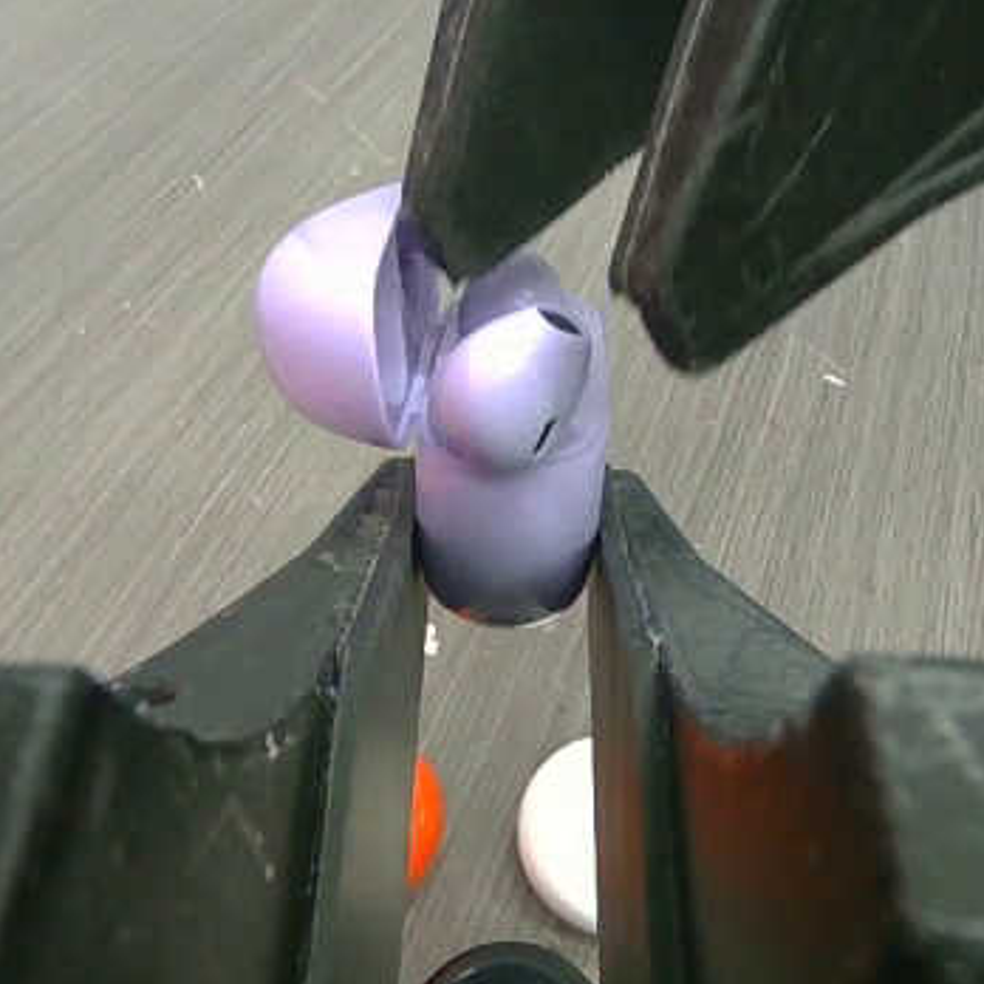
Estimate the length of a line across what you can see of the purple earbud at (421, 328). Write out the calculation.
Real size ≈ 4.6 cm
Edge pixels: (330, 207), (589, 553)
Apparent size = sqrt((589 - 330)^2 + (553 - 207)^2) = 432 px
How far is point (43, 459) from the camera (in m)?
0.387
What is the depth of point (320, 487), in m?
0.378
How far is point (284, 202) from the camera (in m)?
0.501
